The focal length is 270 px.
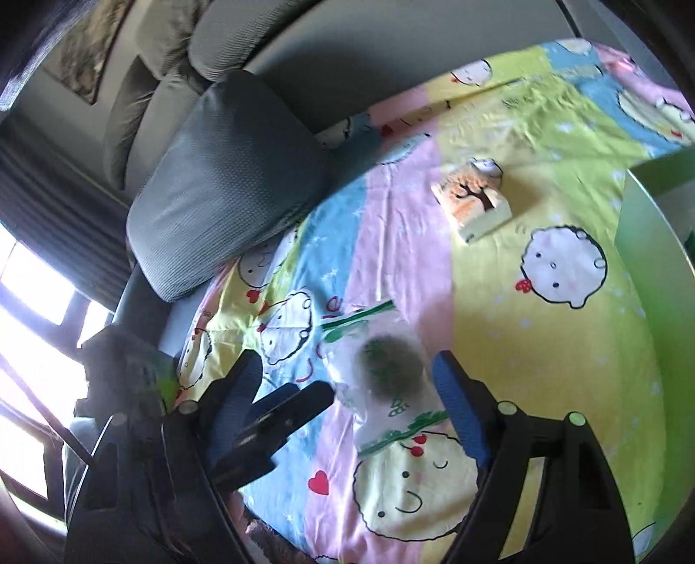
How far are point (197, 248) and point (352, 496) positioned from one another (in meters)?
0.55

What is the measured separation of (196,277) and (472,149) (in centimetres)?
64.8

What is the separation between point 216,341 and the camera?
454mm

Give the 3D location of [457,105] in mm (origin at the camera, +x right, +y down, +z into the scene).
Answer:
(199, -333, 385)

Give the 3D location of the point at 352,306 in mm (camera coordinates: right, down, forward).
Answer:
(2, 25, 286)

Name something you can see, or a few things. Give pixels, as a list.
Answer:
- green open box (652,242)

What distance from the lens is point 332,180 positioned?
1.587 ft

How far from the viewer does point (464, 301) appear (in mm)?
202

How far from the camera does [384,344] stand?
0.581 ft

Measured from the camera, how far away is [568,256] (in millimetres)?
152

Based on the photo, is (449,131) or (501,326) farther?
(449,131)

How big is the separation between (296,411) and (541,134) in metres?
0.37

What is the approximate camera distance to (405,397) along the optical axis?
0.16 metres

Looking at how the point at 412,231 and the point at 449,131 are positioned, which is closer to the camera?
the point at 412,231

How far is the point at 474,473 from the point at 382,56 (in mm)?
609

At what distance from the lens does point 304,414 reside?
0.477 feet

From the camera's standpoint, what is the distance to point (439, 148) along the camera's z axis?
32.9cm

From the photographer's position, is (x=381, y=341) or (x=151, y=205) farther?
(x=151, y=205)
